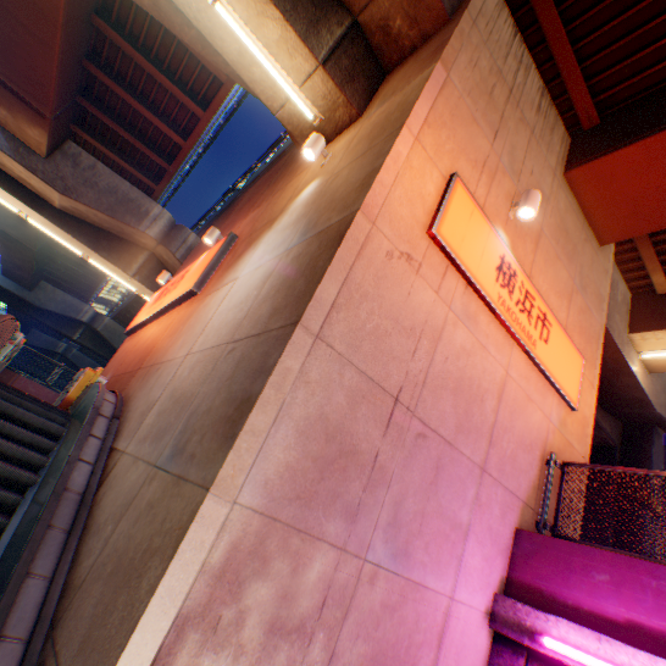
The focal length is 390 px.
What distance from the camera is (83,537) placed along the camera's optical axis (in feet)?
13.9

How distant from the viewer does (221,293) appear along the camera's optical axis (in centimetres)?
675

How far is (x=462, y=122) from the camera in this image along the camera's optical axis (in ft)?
18.6

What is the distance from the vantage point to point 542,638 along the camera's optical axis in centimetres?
394

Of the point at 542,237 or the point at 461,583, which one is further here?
the point at 542,237

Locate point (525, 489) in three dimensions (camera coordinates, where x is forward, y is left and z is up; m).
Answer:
(5.44, -2.80, -2.29)

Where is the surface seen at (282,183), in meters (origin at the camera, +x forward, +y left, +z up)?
(9.24, 1.15, 3.41)

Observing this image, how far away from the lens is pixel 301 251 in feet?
15.6

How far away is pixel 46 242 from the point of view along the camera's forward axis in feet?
80.9

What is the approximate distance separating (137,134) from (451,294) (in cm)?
1440

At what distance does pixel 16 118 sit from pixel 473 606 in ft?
61.1

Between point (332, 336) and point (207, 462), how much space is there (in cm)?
152

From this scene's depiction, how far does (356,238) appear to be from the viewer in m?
4.05

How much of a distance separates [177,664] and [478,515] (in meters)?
3.59

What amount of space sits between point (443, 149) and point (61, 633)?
646cm

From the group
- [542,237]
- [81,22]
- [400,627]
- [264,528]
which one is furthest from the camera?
[81,22]

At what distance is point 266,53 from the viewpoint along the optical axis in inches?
269

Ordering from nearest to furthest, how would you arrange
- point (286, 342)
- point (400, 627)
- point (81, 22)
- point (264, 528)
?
point (264, 528) → point (286, 342) → point (400, 627) → point (81, 22)

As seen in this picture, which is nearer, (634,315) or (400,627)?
(400,627)

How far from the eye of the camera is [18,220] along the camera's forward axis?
21192 mm

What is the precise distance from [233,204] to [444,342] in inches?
534

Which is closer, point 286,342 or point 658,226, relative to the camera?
point 286,342

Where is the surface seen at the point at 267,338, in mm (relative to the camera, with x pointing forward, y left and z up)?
(3808, 625, -62)
